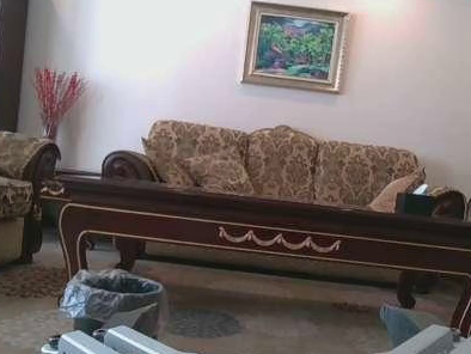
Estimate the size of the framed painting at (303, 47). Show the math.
True size ≈ 78.4 cm
Edge pixels: (248, 41), (345, 53)
Size in the image = √((345 - 248)² + (53 - 41)²) = 98 px
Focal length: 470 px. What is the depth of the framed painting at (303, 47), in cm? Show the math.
Depth = focal length × true size / size in the image = 470 × 78.4 / 98 = 376.0 cm
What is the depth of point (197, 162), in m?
3.312
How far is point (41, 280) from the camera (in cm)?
216.2
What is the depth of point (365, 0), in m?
3.745
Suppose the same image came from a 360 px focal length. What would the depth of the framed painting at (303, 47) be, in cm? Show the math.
Depth = focal length × true size / size in the image = 360 × 78.4 / 98 = 288.0 cm
